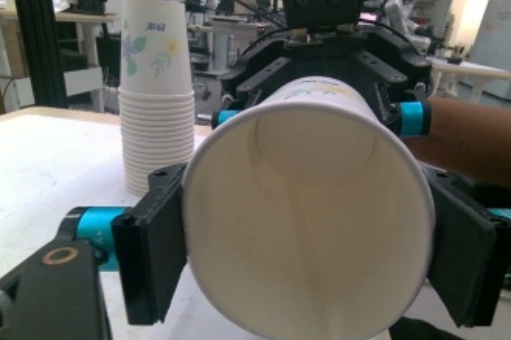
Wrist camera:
Q1. Is the paper cup located at x=309, y=205 too wide for fingers limited to a 1.6 inches opening? Answer in JSON.
A1. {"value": true}

Q2. which way does the paper cup located at x=309, y=205 need to move to get to the flower-printed outer cup located at x=156, y=72? left or right? Answer in JSON.
A2. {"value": "left"}

Q3. Does the paper cup located at x=309, y=205 need to move down or up in the image so that it reaches the flower-printed outer cup located at x=156, y=72? Answer in JSON.
A3. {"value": "up"}

